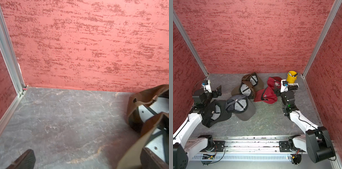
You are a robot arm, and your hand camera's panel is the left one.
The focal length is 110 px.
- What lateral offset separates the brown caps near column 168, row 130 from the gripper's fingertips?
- 25.3cm to the right
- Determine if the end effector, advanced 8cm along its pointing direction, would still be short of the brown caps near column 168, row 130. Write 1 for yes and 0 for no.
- 1
